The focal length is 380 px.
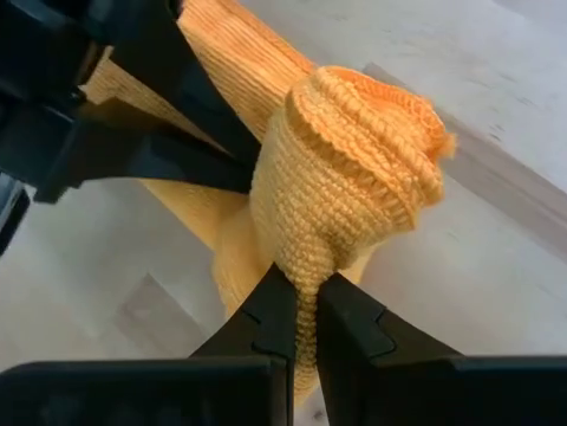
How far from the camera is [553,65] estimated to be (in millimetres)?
143

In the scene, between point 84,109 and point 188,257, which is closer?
point 84,109

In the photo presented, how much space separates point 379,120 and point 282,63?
69mm

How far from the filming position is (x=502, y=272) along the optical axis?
0.14m

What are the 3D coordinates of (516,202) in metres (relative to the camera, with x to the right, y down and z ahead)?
(0.085, -0.004, 0.141)

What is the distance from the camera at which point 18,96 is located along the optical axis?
93mm

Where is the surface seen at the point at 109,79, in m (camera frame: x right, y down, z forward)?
(-0.061, -0.047, 0.133)

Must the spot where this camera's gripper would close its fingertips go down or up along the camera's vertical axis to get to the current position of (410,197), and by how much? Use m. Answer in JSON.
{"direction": "up", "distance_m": 0.023}

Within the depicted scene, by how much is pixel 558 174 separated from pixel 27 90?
0.554 feet

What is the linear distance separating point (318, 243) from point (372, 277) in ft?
0.23

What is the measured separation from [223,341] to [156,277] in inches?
4.74

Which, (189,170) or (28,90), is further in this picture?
(189,170)

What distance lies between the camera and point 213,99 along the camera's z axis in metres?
0.12

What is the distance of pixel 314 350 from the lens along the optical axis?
9.0cm

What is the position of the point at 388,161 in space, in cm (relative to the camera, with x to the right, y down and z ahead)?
(2.4, -1.2, 8.9)

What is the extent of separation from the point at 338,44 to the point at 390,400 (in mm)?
148

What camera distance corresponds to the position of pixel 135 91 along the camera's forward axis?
13.1 centimetres

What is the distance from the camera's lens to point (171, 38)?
0.10 m

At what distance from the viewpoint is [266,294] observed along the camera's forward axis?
0.269 ft

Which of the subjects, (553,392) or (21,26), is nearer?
(553,392)

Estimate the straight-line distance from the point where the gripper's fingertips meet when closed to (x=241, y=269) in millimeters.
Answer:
22

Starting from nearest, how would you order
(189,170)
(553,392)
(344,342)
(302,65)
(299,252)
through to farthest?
(553,392), (344,342), (299,252), (189,170), (302,65)

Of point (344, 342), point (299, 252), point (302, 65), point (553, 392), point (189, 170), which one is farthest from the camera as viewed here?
point (302, 65)

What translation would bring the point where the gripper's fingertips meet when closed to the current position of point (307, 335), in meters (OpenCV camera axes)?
(-0.003, 0.009, -0.022)

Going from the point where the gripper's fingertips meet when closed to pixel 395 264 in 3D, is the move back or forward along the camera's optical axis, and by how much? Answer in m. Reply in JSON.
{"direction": "forward", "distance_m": 0.040}

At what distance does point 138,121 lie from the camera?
0.387 feet

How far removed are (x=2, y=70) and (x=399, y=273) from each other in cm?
13.8
